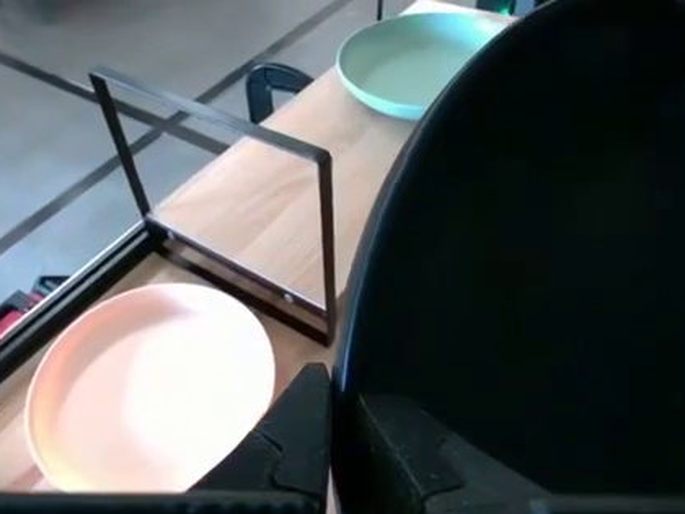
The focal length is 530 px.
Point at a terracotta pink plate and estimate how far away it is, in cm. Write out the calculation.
Location: (154, 377)
Endpoints: (30, 388), (273, 388)
Span in pixels = 273 - 30 = 243 px
Physical span ~ 18.9 cm
Depth = focal length * physical span / span in pixels = 530 * 18.9 / 243 = 41.2 cm
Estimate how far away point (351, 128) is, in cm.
53.2
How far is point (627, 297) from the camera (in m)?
0.15
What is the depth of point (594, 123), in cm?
13.7
